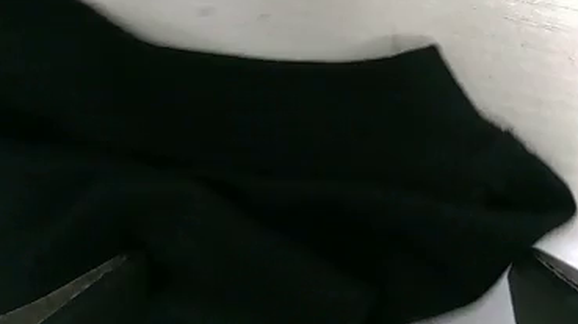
[request] find the forward offset of the shirt at pixel (295,183) from the fingertips along the tool axis
[reply] 0.6 inches
